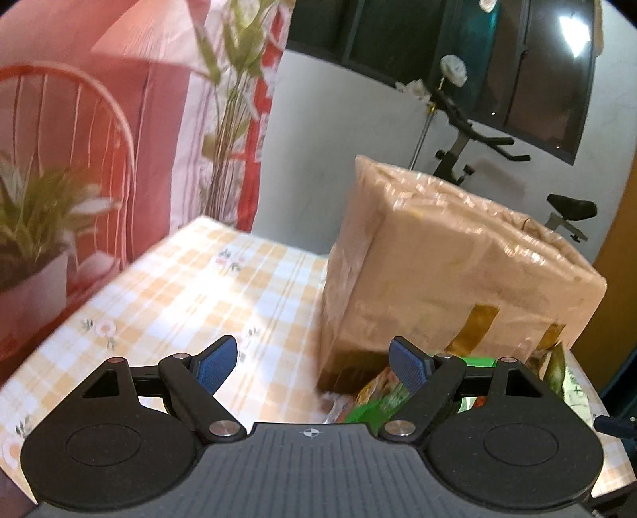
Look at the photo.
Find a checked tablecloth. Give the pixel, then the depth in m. (191, 294), 0.39 m
